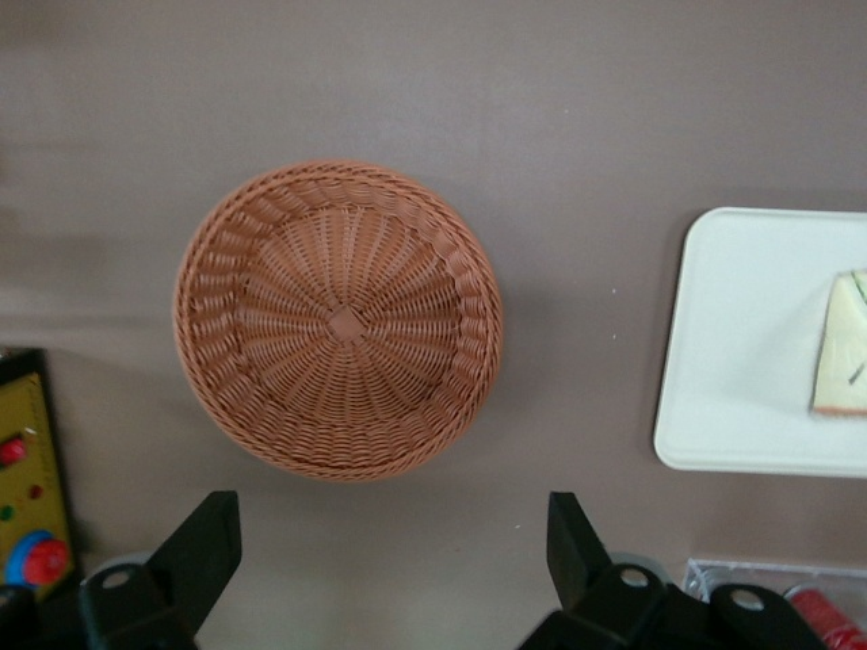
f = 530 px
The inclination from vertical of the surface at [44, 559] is 8°.
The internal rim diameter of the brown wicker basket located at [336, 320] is 274 mm.
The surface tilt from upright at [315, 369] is 86°.
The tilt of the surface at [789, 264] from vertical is 90°.
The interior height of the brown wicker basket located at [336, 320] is 44 mm.
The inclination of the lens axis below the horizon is 76°.
